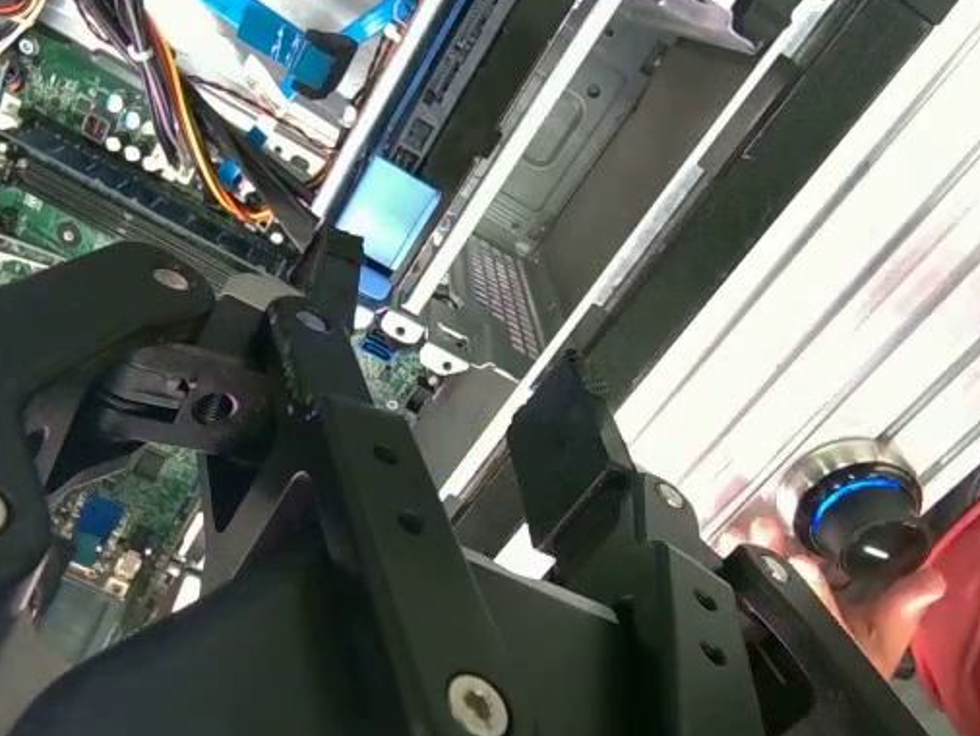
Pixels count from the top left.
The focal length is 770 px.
Q1. How much jaw opening does the knob require (inches)? Reply in plain English.
A1. The knob has a width of 2.7 in.

